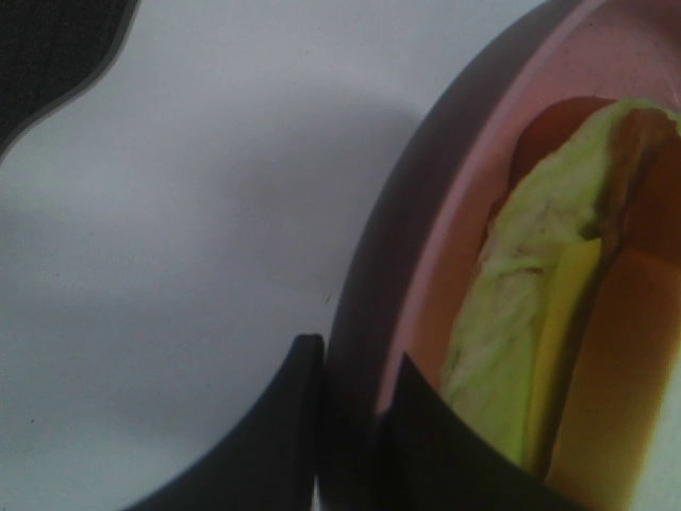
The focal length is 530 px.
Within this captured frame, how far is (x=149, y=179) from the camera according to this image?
21.3cm

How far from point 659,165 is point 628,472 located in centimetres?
6.7

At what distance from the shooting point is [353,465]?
87mm

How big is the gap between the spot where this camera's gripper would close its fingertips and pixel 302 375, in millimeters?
27

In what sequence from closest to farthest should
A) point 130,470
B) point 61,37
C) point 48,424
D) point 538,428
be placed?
point 538,428 → point 61,37 → point 48,424 → point 130,470

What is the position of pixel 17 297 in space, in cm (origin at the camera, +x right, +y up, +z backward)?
(-12.0, -2.4, -20.0)

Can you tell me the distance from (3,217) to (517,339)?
17.6 cm

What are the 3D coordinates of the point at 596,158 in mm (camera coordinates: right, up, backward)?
(59, 17, -123)

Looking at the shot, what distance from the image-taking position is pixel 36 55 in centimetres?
18.2

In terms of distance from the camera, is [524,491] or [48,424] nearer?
[524,491]

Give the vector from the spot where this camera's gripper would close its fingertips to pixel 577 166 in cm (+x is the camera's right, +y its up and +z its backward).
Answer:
(5.4, 4.7, -0.2)

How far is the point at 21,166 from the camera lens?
188mm

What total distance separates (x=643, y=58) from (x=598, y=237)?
0.060m

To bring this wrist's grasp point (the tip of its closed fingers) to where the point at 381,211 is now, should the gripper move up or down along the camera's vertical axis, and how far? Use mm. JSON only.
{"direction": "up", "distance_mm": 35}

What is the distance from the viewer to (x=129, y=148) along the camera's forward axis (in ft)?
0.675

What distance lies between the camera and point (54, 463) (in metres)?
0.227

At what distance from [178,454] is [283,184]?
0.461 ft

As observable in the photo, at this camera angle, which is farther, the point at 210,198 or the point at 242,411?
the point at 242,411

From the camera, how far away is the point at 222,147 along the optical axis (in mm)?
226

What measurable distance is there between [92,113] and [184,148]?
3.6cm

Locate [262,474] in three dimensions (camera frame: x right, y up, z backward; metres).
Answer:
(-0.010, -0.030, -0.067)

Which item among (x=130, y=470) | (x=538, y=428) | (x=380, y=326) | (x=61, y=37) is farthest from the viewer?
(x=130, y=470)

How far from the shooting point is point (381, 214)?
94mm

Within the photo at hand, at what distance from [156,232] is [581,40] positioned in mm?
169

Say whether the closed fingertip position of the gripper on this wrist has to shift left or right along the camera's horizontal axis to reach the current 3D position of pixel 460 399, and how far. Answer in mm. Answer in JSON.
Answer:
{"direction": "right", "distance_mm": 27}

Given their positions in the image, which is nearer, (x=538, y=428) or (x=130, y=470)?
(x=538, y=428)

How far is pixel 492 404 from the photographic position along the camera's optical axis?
0.393 ft
